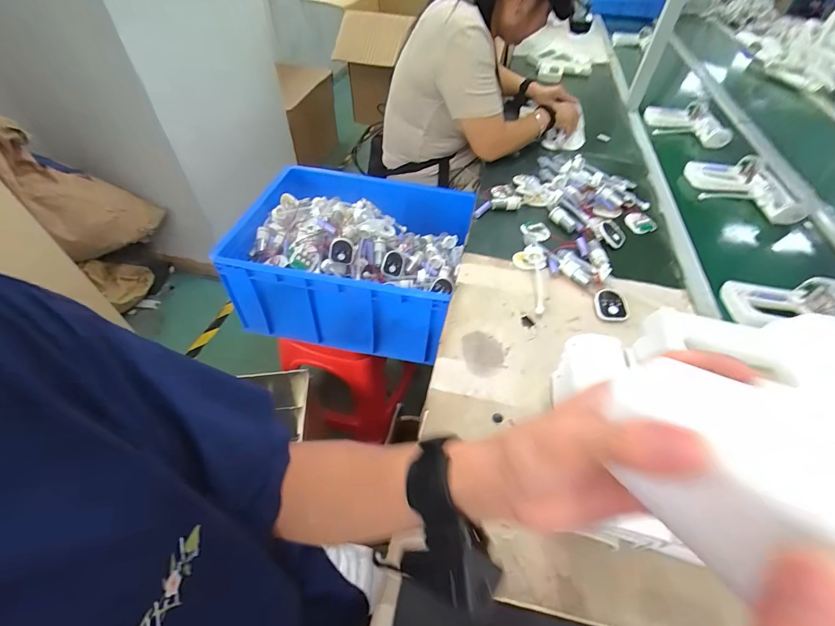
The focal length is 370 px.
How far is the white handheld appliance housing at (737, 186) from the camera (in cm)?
86.3
